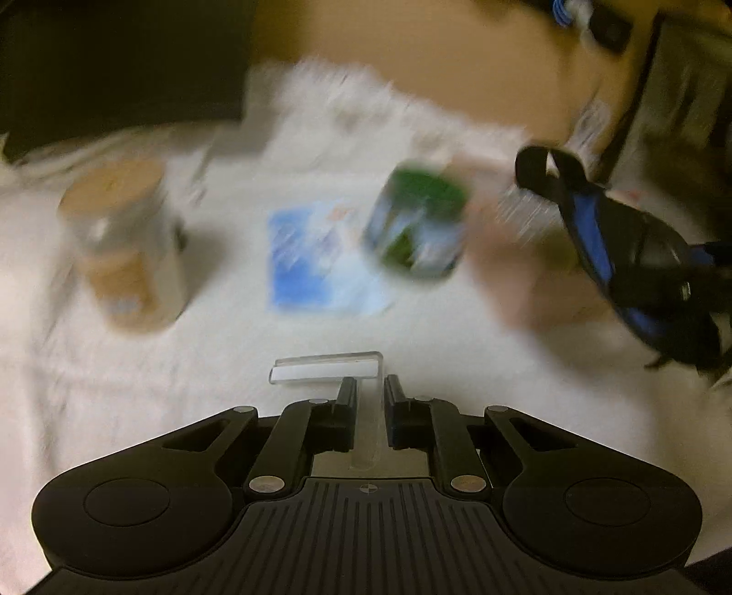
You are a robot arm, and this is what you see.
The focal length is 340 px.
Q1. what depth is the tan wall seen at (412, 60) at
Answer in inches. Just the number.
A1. 15

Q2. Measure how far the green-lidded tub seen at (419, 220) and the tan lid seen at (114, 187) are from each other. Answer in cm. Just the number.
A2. 21

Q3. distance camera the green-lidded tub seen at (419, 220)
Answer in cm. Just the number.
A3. 25

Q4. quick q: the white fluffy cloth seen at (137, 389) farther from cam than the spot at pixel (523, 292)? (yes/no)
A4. no

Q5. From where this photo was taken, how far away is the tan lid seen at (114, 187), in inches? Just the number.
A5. 6

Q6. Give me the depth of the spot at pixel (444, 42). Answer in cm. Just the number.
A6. 36

